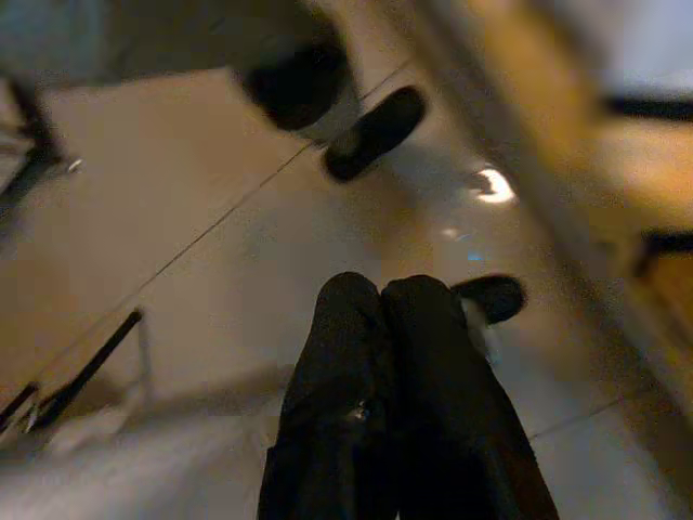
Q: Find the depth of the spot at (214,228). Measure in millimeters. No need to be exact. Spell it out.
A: eight hundred nineteen millimetres
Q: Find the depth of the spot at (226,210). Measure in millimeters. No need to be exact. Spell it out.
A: eight hundred six millimetres
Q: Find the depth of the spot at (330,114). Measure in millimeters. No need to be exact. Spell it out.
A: four hundred eight millimetres
